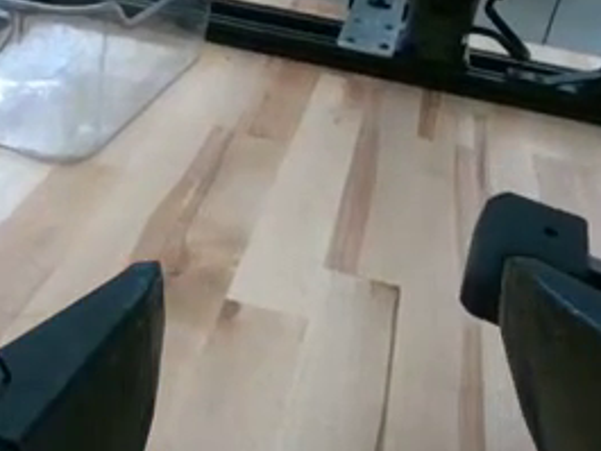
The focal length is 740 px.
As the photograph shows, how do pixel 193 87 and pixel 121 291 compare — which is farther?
pixel 193 87

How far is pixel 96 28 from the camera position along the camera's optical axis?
0.41 meters

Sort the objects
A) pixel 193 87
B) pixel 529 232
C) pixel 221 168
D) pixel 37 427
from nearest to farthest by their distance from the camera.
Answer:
pixel 37 427 → pixel 529 232 → pixel 221 168 → pixel 193 87

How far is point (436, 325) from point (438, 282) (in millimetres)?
37

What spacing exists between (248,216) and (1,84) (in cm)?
16.9

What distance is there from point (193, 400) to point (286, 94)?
0.32 m

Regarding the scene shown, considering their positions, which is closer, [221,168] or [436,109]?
[221,168]

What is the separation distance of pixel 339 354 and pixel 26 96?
0.794ft

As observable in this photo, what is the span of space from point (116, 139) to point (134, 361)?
1.365 feet

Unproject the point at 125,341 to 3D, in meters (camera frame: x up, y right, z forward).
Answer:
(-0.013, -0.020, 0.086)

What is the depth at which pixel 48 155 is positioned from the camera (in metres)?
0.45

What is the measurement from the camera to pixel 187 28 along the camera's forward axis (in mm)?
556

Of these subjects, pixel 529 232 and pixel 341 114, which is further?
pixel 341 114

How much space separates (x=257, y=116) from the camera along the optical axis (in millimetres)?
540

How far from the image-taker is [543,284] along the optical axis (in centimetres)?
9.8

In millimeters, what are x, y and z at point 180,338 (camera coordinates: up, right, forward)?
(-52, -57, 349)

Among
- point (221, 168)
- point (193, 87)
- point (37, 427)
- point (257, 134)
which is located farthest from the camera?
point (193, 87)

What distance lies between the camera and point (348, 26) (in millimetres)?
654

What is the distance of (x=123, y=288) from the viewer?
0.311 ft

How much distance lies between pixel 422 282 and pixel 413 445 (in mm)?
113

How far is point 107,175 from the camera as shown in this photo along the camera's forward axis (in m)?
0.45

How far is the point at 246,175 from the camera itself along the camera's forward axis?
47.4 cm

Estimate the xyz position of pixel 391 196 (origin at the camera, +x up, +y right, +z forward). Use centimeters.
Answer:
(2.0, 5.8, 47.9)
